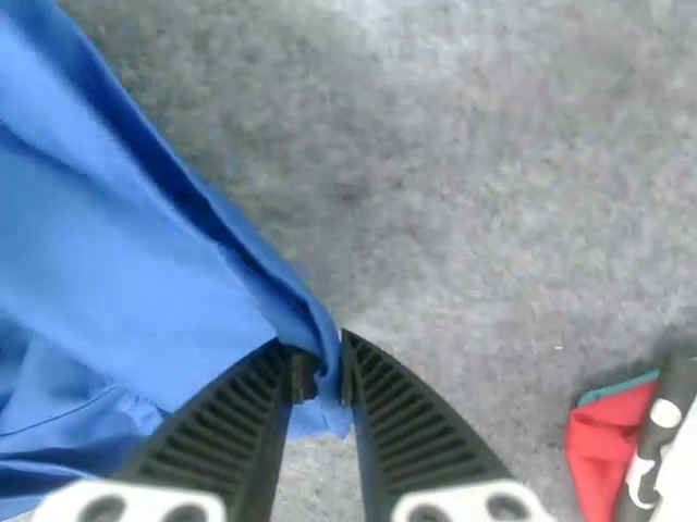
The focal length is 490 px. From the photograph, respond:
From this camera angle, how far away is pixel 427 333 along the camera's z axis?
0.192m

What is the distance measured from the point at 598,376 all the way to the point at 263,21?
188 millimetres

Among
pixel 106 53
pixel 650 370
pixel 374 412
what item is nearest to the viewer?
pixel 374 412

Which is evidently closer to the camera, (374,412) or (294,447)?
(374,412)

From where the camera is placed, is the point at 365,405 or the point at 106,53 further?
the point at 106,53

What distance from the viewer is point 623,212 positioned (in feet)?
0.601

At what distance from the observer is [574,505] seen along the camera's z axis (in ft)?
0.738

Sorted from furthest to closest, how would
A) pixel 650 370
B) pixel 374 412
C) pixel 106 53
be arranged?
pixel 650 370
pixel 106 53
pixel 374 412

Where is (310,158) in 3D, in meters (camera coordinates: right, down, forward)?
(-0.017, -0.036, 0.173)

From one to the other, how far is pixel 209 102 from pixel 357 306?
90 mm

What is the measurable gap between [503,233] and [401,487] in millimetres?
121

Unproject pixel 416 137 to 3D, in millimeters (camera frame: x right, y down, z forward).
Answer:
(20, -43, 171)

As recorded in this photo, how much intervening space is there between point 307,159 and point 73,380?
115 mm

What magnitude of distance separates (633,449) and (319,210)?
0.152 metres

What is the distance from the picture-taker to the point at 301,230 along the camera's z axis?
180 millimetres

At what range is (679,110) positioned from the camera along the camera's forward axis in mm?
173

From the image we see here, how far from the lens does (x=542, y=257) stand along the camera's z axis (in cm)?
18.6

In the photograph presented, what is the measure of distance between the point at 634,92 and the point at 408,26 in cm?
8.2

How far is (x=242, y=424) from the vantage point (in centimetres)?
9.4

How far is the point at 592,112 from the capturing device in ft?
0.565

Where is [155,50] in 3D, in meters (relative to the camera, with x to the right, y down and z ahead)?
(-0.068, -0.071, 0.166)

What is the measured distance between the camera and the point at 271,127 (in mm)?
171

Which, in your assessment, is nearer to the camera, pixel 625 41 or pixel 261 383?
pixel 261 383
